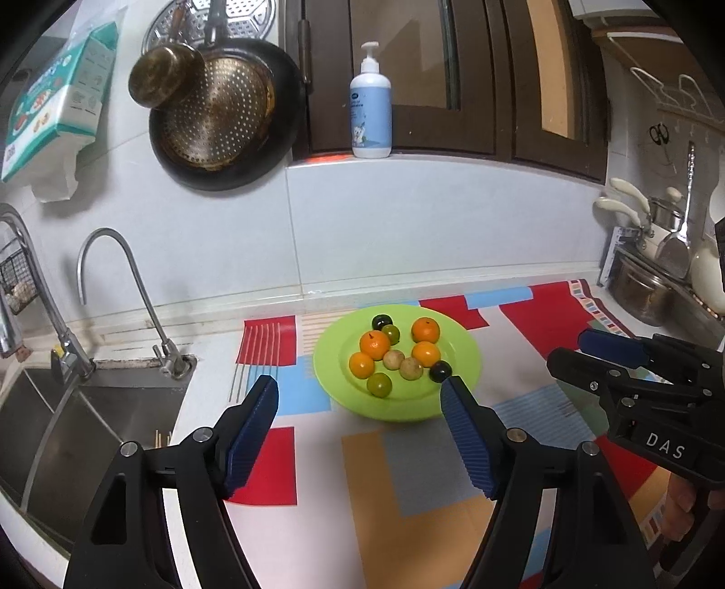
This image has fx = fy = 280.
Of the two, the soap bottle located at column 371, row 118 and the pan located at column 222, row 113, the farther is the soap bottle.
The picture puts the curved tap located at column 140, row 282 at a depth of 28.7 centimetres.
Of the spot at pixel column 286, row 129 and the spot at pixel column 304, row 512, the one with the larger depth is the spot at pixel column 286, row 129.
In this image, the depth of the green plate located at column 462, row 362 is roughly 33.8 centimetres.
The distance between the camera and the spot at pixel column 507, row 120 comes out to 38.0 centimetres.
The spot at pixel column 137, row 374 appears at a camera distance of 36.1 centimetres.
Straight-line distance, the spot at pixel column 507, row 120 to the green plate located at column 462, row 362: 44.8 centimetres.
The scene depth at the spot at pixel column 289, row 189 is 35.2 centimetres.
